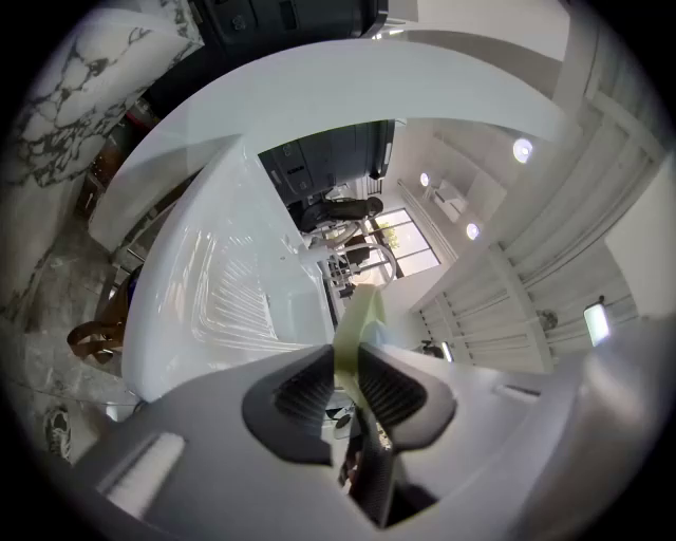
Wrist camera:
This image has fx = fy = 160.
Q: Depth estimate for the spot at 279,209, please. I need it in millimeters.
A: approx. 451 mm
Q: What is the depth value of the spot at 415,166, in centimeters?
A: approx. 542.0 cm
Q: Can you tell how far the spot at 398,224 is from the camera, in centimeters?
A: approx. 627.5 cm
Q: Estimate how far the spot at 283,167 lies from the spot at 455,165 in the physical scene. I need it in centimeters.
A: approx. 617.1 cm
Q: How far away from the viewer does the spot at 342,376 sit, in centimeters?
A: approx. 10.6 cm
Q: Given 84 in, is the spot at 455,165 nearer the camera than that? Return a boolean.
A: false
